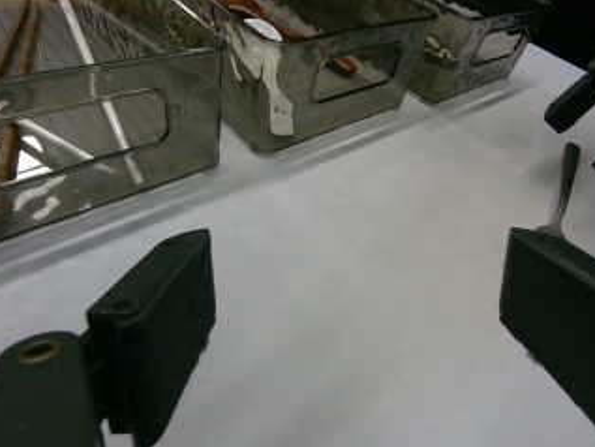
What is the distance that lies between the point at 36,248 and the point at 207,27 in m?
0.137

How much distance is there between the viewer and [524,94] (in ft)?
1.331

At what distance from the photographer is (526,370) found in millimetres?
189

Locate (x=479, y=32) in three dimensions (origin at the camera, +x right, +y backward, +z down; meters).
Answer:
(0.148, -0.319, -0.155)

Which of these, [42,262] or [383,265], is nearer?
[42,262]

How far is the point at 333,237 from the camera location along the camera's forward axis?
0.754ft

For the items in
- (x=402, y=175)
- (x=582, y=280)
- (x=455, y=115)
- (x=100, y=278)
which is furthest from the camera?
(x=455, y=115)

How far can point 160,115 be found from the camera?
0.901ft

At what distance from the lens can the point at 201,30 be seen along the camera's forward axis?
218 millimetres

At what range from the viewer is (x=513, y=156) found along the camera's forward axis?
320 millimetres

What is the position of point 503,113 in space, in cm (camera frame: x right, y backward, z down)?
(19.4, -36.7, -10.3)

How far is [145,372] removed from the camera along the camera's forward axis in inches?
2.56

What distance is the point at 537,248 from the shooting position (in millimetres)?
83

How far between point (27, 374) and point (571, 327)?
0.092m

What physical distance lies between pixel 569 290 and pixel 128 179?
0.663ft

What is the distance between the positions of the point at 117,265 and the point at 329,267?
10.3 cm

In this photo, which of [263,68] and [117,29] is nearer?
[263,68]

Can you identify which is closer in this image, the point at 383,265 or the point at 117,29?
the point at 383,265

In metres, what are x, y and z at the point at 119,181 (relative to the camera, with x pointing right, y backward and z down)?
(-0.090, -0.214, -0.022)

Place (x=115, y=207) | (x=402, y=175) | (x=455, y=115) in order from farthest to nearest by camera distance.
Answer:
(x=455, y=115) > (x=402, y=175) > (x=115, y=207)

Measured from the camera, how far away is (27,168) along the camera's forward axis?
0.729 feet

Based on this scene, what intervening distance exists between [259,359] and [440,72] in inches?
11.13

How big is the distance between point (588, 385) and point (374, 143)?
0.244 m
